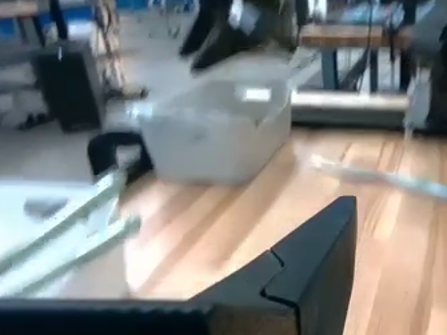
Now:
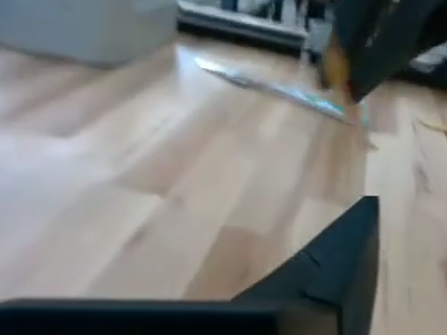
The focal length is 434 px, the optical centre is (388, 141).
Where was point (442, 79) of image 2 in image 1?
out of view
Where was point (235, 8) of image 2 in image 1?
[337, 73]
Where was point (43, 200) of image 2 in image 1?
out of view
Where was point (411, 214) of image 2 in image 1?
out of view
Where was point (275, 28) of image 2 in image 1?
[376, 105]
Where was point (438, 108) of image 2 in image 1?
out of view
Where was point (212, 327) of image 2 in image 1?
on the gripper
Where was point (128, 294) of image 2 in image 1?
out of view
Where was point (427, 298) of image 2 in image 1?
out of view
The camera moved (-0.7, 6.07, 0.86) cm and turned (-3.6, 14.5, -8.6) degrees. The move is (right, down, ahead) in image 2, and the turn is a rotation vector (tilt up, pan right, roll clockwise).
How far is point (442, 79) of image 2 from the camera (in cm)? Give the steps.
In image 1: out of view, so can't triangulate
Depth by eye ≈ 65.0 cm
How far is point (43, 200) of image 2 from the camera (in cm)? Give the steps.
In image 1: out of view, so can't triangulate
Depth by eye ≈ 25.3 cm
